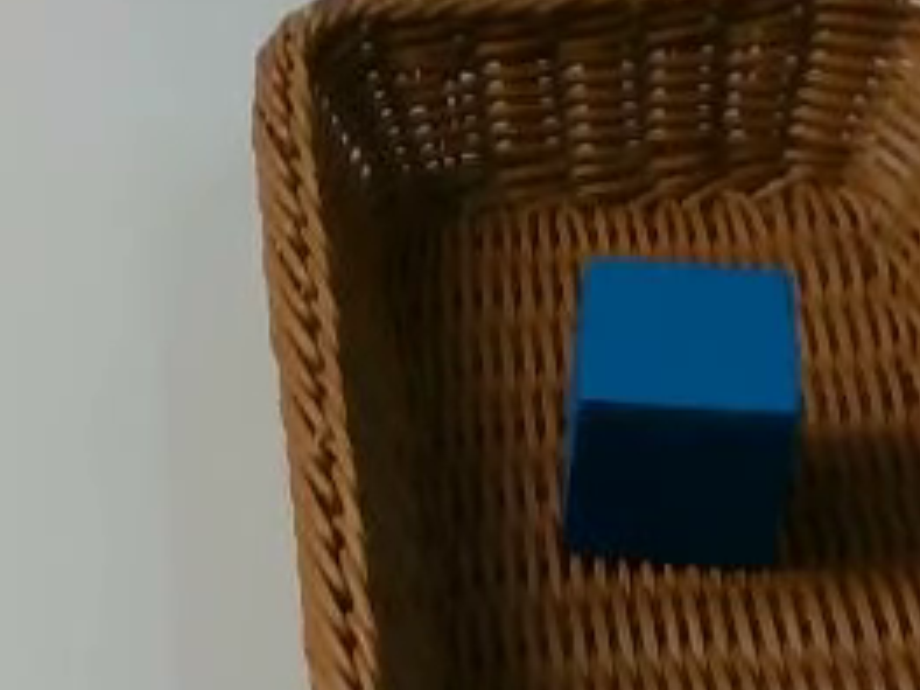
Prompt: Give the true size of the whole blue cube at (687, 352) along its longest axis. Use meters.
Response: Approximately 0.071 meters

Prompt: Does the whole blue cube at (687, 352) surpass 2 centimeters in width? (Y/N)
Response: Y

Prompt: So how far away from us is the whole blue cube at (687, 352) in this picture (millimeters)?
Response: Approximately 488 millimeters

